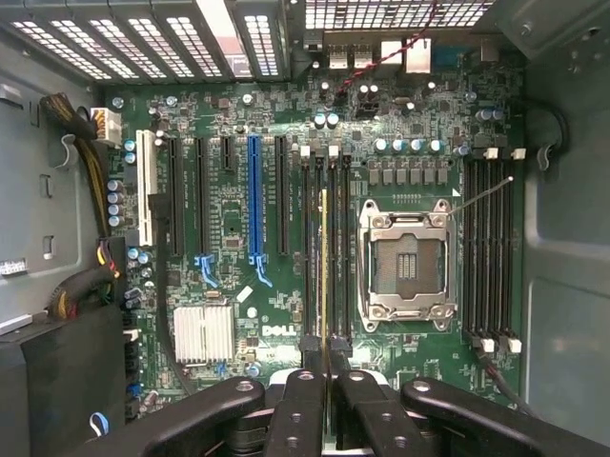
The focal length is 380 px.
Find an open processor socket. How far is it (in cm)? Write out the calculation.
Location: (406, 263)
Endpoints: (405, 213), (407, 320)
Apparent span = sqrt((407 - 405)^2 + (320 - 213)^2) = 107 px
Actual span: about 8.3 cm
Depth = focal length * actual span / apparent span = 380 * 8.3 / 107 = 29.5 cm
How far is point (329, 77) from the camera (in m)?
0.285
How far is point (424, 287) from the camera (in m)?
0.291
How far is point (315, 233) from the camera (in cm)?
29.1
